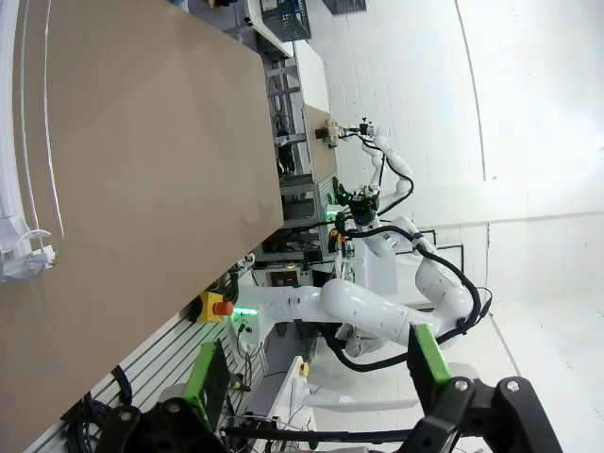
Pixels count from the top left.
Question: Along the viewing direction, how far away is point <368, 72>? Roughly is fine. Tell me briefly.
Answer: Along the camera's viewing axis, point <368, 72> is 4.0 m out.

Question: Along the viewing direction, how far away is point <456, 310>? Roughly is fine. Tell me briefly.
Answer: Along the camera's viewing axis, point <456, 310> is 0.9 m out.

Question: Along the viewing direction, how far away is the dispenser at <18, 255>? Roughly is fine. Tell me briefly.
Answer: Along the camera's viewing axis, the dispenser at <18, 255> is 0.3 m out.

